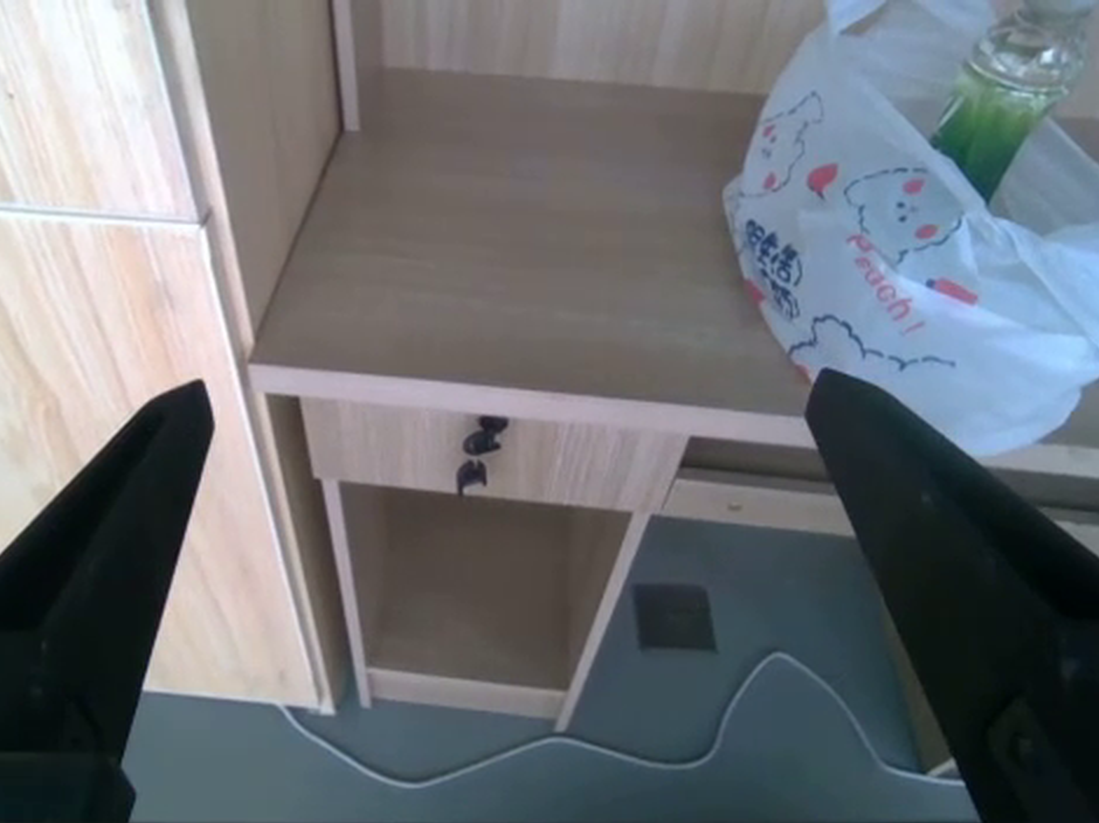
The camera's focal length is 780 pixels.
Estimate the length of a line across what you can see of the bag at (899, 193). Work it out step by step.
Real span ≈ 30.9 cm
Opposite edges: (789, 66), (1076, 398)
Span in pixels = √((1076 - 789)² + (398 - 66)²) = 439 px
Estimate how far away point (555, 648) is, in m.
1.027
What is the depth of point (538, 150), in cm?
69.5
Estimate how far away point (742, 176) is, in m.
0.619
